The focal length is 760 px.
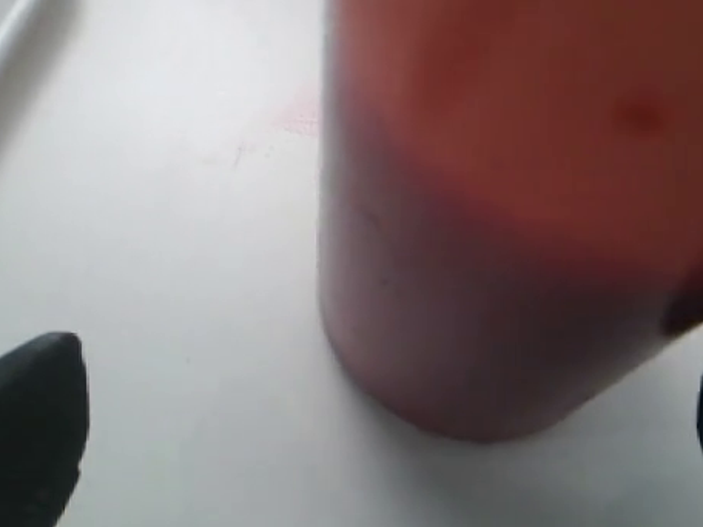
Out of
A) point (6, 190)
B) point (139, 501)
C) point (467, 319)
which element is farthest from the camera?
point (6, 190)

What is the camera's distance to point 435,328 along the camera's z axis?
107 mm

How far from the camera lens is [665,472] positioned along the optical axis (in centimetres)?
15.8

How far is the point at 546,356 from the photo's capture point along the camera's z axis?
0.104 meters

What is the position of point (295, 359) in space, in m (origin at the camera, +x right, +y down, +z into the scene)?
(-0.012, 0.020, 0.164)

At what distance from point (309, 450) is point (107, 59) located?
108 mm

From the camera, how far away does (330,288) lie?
139 millimetres

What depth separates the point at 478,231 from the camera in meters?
0.082

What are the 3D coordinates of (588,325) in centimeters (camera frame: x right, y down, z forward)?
(2.9, 0.8, 9.2)

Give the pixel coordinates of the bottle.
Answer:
(515,182)

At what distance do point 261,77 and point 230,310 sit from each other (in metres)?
0.062

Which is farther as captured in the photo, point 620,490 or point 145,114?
point 145,114

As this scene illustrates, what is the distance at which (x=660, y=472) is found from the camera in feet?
0.519

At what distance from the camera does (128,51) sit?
19.1 cm

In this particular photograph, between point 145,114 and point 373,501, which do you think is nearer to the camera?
point 373,501

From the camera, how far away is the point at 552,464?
0.517 feet

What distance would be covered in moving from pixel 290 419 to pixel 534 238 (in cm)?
9.3
